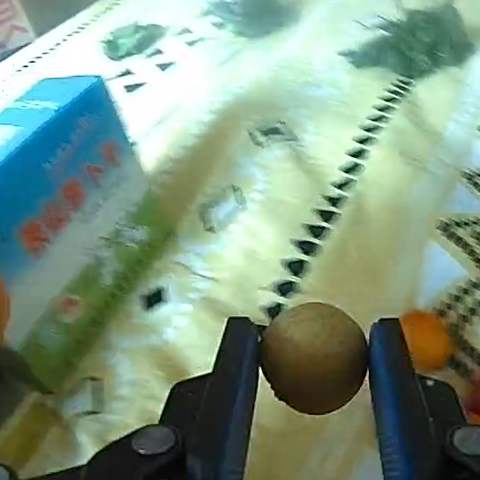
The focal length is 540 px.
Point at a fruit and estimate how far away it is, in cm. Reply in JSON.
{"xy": [311, 346], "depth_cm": 11.0}
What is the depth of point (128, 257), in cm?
38.8
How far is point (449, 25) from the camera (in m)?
0.517
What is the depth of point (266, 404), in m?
0.292
